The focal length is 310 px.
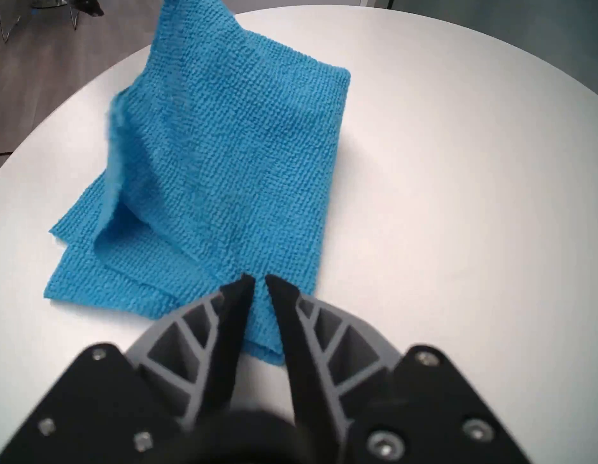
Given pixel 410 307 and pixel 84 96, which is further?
pixel 84 96

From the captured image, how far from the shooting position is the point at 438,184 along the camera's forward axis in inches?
7.38

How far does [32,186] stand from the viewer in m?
0.127

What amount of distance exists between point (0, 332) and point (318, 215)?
0.135m

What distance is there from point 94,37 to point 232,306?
2562 millimetres

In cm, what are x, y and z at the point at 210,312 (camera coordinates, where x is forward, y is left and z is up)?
(9.3, 2.7, -2.5)

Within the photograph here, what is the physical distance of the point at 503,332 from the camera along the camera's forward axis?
0.441ft

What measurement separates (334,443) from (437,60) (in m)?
0.381

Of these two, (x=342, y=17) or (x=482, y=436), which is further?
(x=342, y=17)

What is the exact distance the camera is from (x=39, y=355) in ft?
0.290

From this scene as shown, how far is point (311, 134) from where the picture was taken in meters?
0.149

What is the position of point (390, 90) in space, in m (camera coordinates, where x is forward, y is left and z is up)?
(0.254, -0.079, 0.118)

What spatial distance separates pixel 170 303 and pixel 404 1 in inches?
47.39

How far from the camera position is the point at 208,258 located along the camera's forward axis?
122 millimetres

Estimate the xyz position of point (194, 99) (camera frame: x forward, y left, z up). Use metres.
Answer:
(0.128, 0.045, 0.058)

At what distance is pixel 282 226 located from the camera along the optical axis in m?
0.135

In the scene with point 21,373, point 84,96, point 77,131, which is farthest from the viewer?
point 84,96

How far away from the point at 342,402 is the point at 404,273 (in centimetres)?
8.6

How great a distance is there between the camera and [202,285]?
0.116 metres

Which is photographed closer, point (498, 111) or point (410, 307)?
point (410, 307)

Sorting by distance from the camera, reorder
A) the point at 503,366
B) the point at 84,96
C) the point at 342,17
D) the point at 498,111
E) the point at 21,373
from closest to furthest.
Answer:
the point at 21,373, the point at 503,366, the point at 84,96, the point at 498,111, the point at 342,17

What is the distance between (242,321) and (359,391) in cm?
4.7

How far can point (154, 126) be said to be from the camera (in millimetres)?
128
